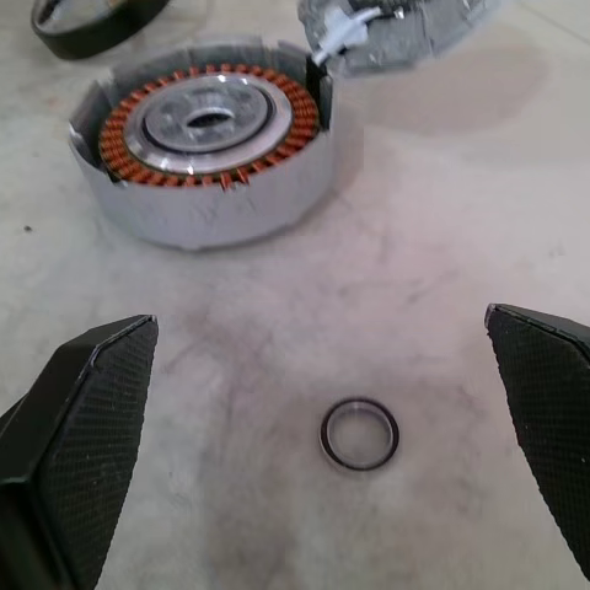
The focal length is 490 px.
If the image is rotated 180 degrees, which side of the round silver-grey motor housing does the lid end up on: left or right? -> left
Suppose someone exchanges the positions of the round silver-grey motor housing and the lid; where would the round silver-grey motor housing sit relative to the lid in the photo, left or right? -> right
